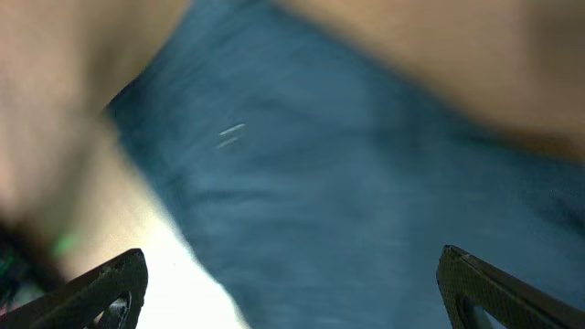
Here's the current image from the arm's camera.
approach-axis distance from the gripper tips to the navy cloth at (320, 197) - 0.175 m
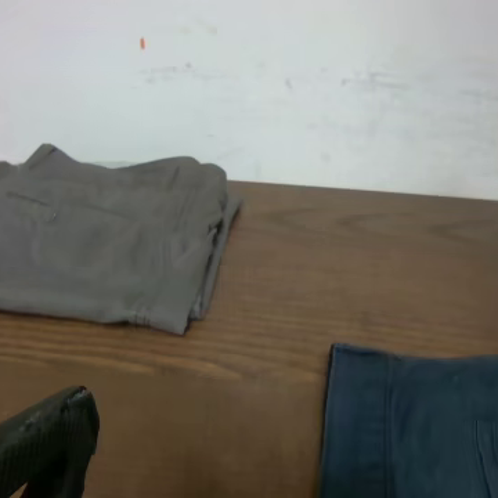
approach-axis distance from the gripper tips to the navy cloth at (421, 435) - 0.135 m
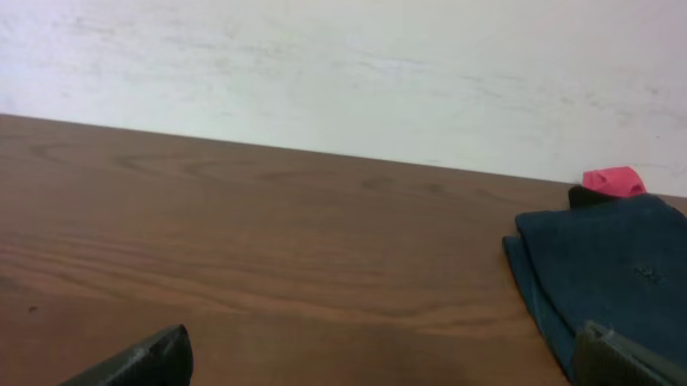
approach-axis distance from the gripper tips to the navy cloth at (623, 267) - 0.253 m
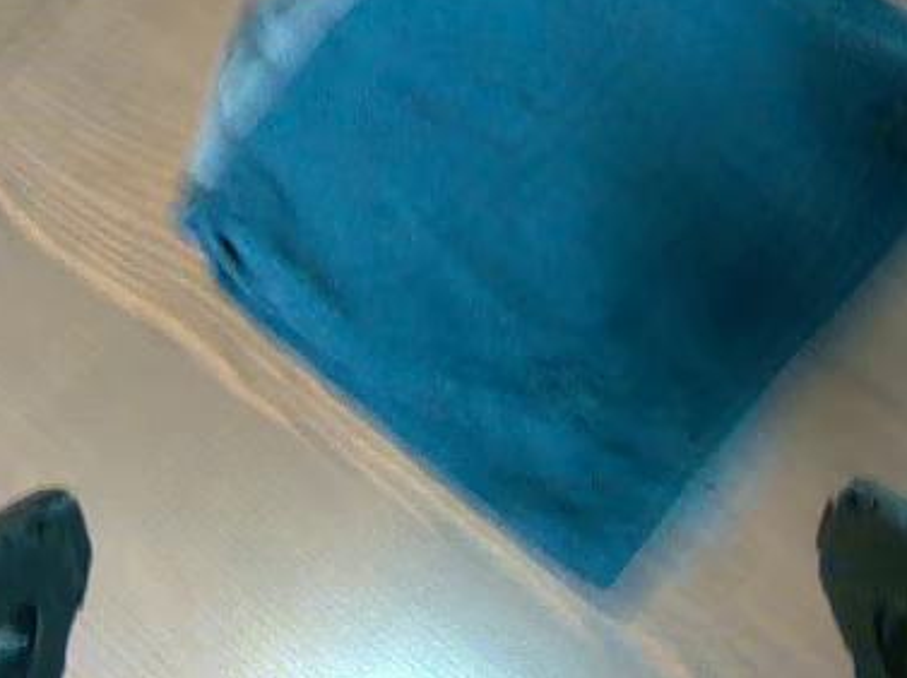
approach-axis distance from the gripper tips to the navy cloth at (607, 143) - 0.256 m
